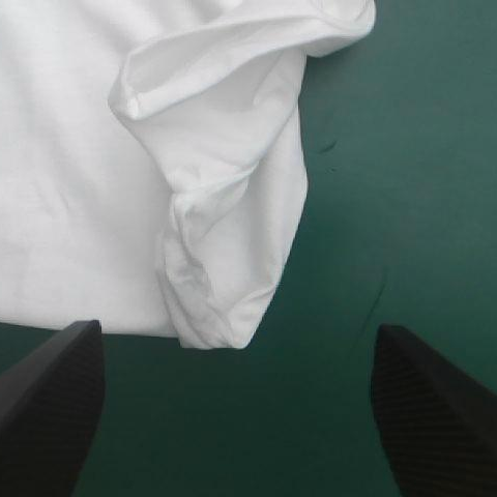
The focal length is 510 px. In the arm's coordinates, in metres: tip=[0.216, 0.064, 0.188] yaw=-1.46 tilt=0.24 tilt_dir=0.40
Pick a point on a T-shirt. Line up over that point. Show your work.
T-shirt: pixel (104, 170)
Going straight down, the gripper lands at: (252, 264)
Offset right in the image ≈ -0.066 m
Offset up in the image ≈ 0.041 m
Image right, in the arm's axes = (cos(yaw), sin(yaw)) = (cos(-1.46), sin(-1.46)) = (0.111, -0.994)
Image up, in the arm's axes = (-sin(yaw), cos(yaw)) = (0.994, 0.111)
Move = offset right · image right + offset up · image up = -0.066 · (0.111, -0.994) + 0.041 · (0.994, 0.111) = (0.033, 0.070) m
New position = tip + move = (0.216, 0.064) + (0.033, 0.070) = (0.249, 0.134) m
Length of the move = √(0.033² + 0.070²) = 0.077 m
Lined up before moving (within 0.02 m)? 0.077 ≥ 0.02, so no
